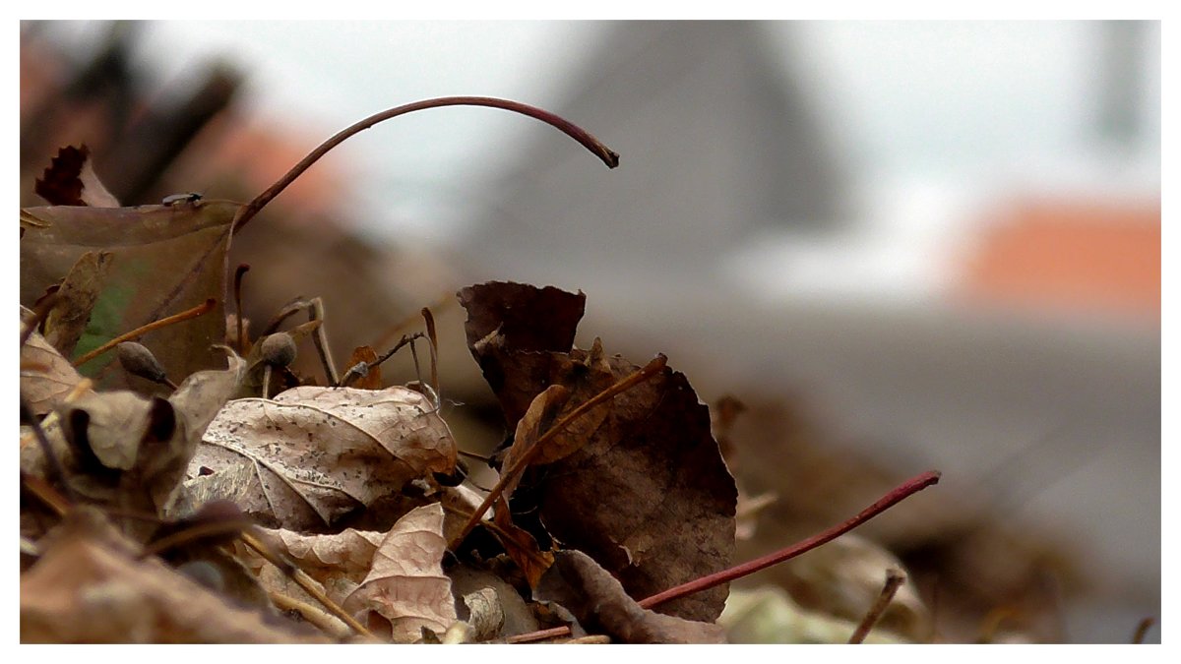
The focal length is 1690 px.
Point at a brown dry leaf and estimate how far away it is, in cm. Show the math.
Pixel: (624, 461)
Edge pixels: (482, 286), (725, 595)
Size in pixels = √((725 - 482)² + (595 - 286)²) = 393 px
Actual size ≈ 8.2 cm
Depth = focal length · actual size / size in pixels = 1690 · 8.2 / 393 = 35.3 cm
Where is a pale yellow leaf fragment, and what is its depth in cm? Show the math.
Pixel: (407, 580)
Edge pixels: (390, 639), (430, 505)
Size in pixels = √((430 - 390)² + (639 - 505)²) = 140 px
Actual size ≈ 2.7 cm
Depth = focal length · actual size / size in pixels = 1690 · 2.7 / 140 = 32.6 cm
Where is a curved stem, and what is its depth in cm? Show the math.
Pixel: (411, 107)
Edge pixels: (237, 213), (589, 133)
Size in pixels = √((589 - 237)² + (213 - 133)²) = 361 px
Actual size ≈ 7.6 cm
Depth = focal length · actual size / size in pixels = 1690 · 7.6 / 361 = 35.6 cm
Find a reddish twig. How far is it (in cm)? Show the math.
Pixel: (775, 556)
Edge pixels: (513, 640), (938, 481)
Size in pixels = √((938 - 513)² + (640 - 481)²) = 454 px
Actual size ≈ 8.5 cm
Depth = focal length · actual size / size in pixels = 1690 · 8.5 / 454 = 31.6 cm
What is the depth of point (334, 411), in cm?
35.1
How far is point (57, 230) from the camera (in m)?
0.380
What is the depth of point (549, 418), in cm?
35.2
